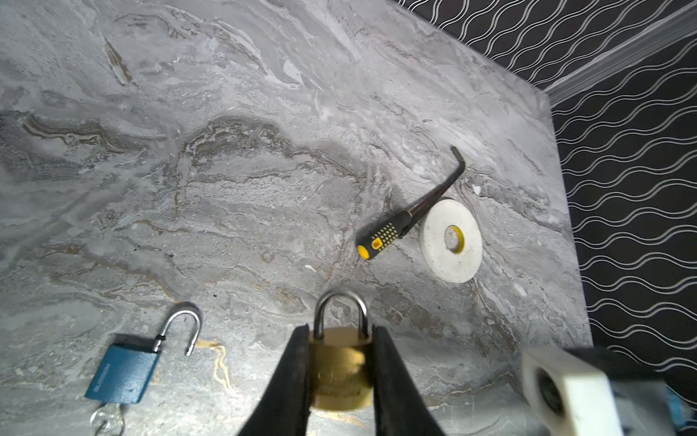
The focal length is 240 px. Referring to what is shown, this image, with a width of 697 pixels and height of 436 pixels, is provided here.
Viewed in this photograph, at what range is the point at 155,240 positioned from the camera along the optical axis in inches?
9.14

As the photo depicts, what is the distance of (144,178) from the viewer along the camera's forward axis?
24.0 cm

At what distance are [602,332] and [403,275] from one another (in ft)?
1.66

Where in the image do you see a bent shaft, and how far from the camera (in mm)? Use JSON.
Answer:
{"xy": [437, 193], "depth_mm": 388}

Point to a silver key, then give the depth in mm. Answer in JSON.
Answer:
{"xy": [107, 417], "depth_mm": 193}

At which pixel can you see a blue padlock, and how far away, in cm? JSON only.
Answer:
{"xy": [122, 371], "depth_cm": 19.4}

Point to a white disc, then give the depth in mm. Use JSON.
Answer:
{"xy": [450, 240], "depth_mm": 383}

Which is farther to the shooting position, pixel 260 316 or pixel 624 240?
pixel 624 240

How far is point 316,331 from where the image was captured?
3.40 inches

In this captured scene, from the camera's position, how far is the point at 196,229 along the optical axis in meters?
0.25

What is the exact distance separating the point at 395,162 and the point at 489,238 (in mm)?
215

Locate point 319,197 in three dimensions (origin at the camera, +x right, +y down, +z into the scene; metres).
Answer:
(-0.030, -0.008, 0.311)

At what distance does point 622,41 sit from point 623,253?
428mm

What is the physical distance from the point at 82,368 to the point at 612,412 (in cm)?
34.0

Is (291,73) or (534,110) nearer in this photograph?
(291,73)

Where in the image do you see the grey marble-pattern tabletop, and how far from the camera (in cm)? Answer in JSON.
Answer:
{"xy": [226, 151], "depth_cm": 27.6}

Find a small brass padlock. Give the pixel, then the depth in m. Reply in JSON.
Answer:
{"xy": [341, 362], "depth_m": 0.077}

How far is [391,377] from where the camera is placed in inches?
2.64

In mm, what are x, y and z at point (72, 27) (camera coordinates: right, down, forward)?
(-270, -164, 242)

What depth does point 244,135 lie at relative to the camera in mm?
289

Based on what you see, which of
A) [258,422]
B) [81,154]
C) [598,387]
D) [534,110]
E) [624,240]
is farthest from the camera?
[534,110]

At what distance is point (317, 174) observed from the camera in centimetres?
31.6

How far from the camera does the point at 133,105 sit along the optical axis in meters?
0.25
